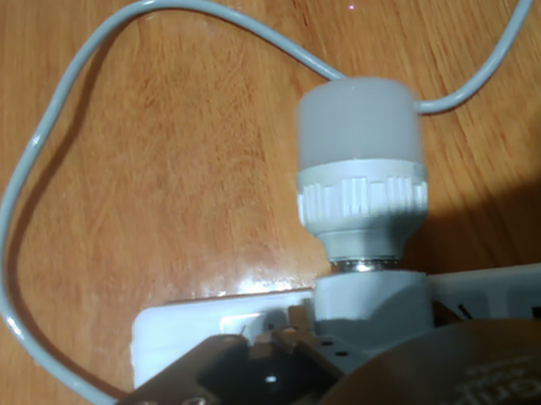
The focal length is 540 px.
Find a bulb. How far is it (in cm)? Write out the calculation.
Pixel: (363, 173)
Edges: (362, 78), (362, 269)
Size in the image = 269 - 78 = 191 px
Physical size ≈ 6.9 cm
Depth = focal length · physical size / size in the image = 540 · 6.9 / 191 = 19.5 cm
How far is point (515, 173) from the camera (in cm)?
27.5
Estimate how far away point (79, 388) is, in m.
0.26
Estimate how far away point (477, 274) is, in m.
0.24
